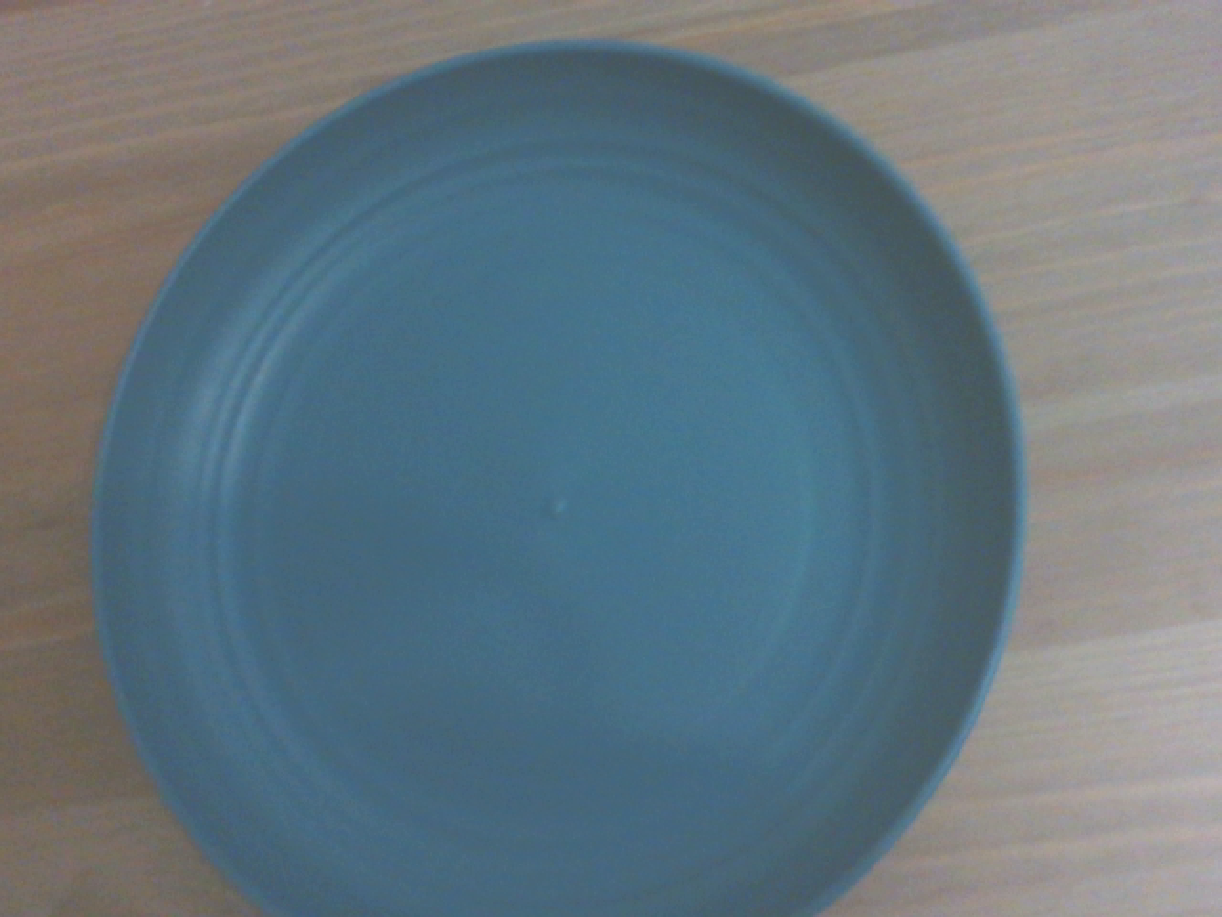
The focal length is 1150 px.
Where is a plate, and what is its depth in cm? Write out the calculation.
Position in the image: (558, 505)
Endpoints: (98, 479), (1022, 479)
Size in pixels = 1022 - 98 = 924 px
Physical size ≈ 20.2 cm
Distance = focal length * physical size / size in pixels = 1150 * 20.2 / 924 = 25.1 cm
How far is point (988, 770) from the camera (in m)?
0.25
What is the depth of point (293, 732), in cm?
26.1
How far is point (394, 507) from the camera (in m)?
0.27
